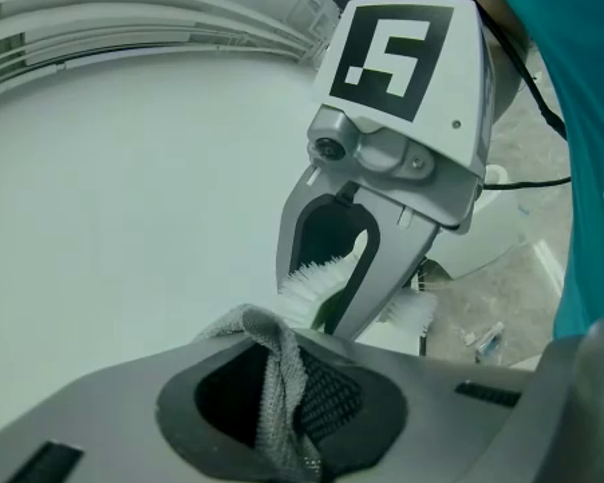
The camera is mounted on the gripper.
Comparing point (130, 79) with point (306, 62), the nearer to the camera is point (130, 79).
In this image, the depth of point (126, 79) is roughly 63 centimeters.
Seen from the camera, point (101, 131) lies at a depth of 48 centimeters.
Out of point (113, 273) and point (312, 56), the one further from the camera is point (312, 56).
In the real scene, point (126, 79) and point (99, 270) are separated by 107 centimeters, point to point.
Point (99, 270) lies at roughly 37 centimeters from the camera.
